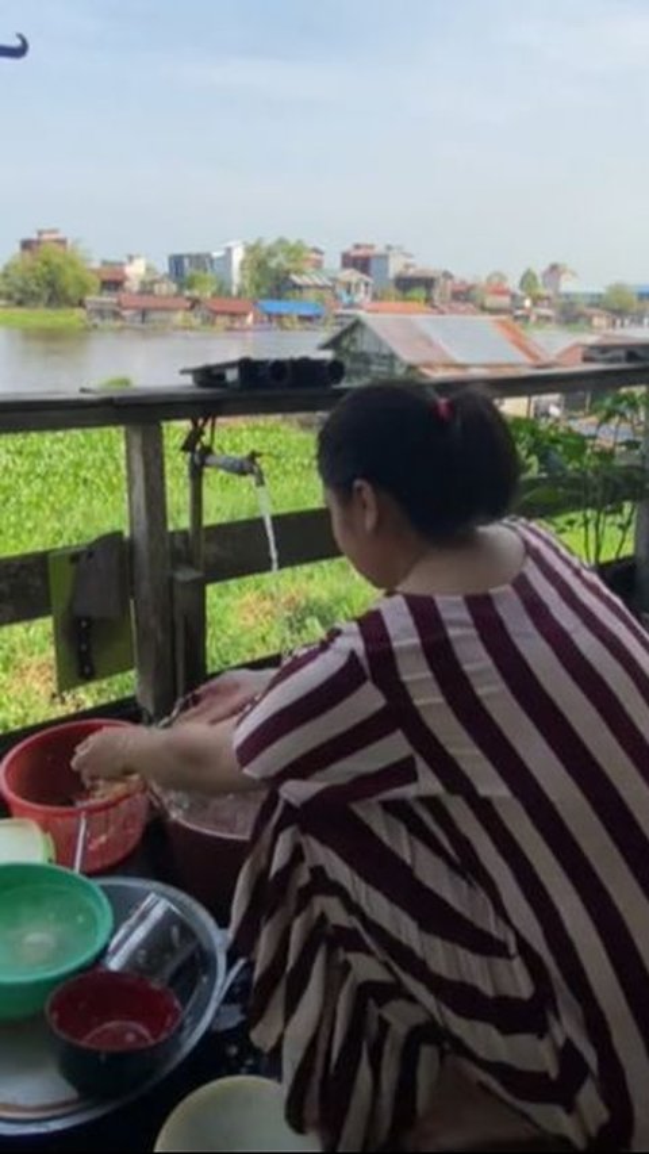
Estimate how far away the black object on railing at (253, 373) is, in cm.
181.0
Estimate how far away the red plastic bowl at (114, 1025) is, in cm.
125.9
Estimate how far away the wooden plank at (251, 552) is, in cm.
203.1
